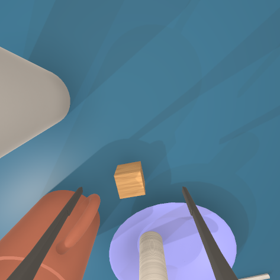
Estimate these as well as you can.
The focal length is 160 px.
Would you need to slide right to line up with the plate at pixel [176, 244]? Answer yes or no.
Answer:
yes
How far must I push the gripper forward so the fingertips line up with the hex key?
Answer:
3.3 cm
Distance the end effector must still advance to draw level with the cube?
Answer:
1.6 cm
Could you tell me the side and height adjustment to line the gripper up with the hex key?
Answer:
right by 16.6 cm, then down by 16.7 cm
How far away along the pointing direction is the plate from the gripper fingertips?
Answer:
3.4 cm
